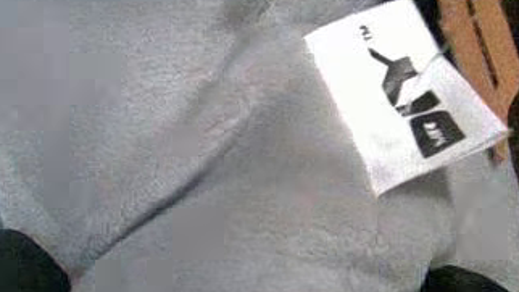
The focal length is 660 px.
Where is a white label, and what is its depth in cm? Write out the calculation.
Pixel: (406, 89)
Endpoints: (369, 8), (443, 166)
Span in the image = √((443 - 369)² + (166 - 8)²) = 174 px
Physical span ≈ 2.4 cm
Depth = focal length · physical span / span in the image = 660 · 2.4 / 174 = 9.1 cm
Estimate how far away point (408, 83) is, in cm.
8.8
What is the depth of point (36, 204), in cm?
9.5
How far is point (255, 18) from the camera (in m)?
0.089
